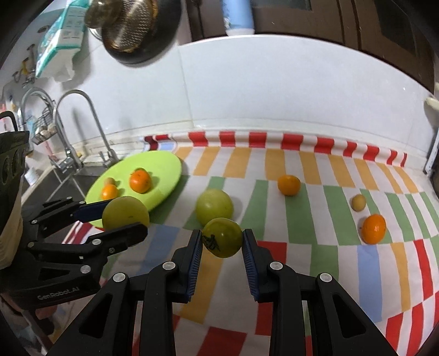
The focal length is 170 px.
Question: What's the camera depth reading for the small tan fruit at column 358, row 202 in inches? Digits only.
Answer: 7.5

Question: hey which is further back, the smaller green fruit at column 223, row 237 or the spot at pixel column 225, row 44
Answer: spot at pixel column 225, row 44

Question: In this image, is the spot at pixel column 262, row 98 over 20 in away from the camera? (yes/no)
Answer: No.

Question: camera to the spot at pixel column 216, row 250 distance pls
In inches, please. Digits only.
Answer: 4.2

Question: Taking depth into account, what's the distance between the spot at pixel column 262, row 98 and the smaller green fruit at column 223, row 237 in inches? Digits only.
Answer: 11.9

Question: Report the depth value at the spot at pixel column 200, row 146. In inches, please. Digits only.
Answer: 15.3

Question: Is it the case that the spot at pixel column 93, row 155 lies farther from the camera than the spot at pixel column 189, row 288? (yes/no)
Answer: Yes.

